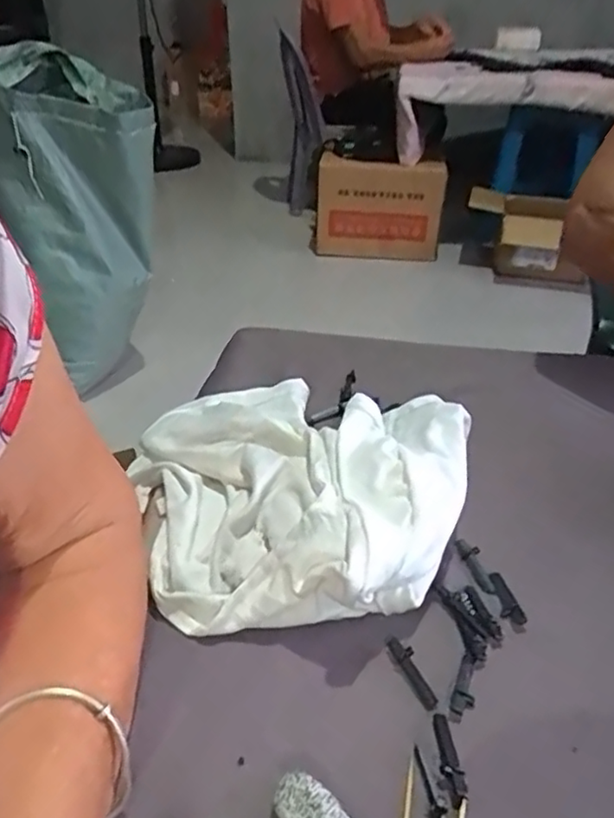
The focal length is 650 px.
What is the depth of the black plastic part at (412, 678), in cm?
30.2
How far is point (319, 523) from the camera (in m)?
0.368
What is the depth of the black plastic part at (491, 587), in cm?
34.7
